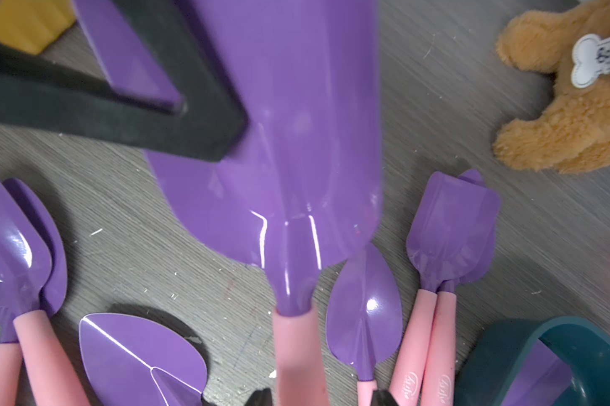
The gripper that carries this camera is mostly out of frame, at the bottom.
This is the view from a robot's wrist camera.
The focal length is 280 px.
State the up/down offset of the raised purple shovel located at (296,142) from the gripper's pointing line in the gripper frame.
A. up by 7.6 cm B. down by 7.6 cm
A.
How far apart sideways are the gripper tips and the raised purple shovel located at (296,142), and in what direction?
left by 1.0 cm
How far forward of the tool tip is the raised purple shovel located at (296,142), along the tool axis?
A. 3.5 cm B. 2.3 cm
B.
